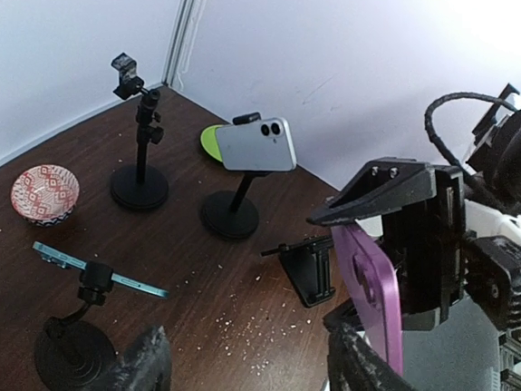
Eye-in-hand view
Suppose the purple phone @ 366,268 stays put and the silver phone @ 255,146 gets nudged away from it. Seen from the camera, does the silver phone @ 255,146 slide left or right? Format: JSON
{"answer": "left"}
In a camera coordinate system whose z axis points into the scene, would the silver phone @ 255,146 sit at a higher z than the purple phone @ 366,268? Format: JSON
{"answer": "yes"}
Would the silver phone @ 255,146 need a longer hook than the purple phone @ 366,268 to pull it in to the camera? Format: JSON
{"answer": "yes"}
